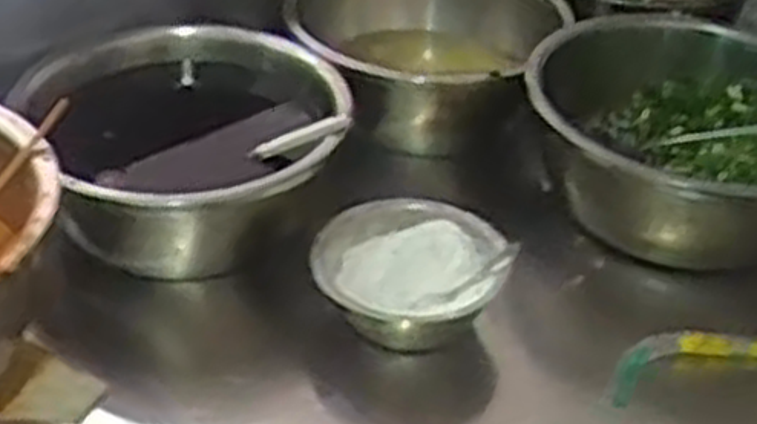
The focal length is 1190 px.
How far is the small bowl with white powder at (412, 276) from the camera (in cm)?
90.7
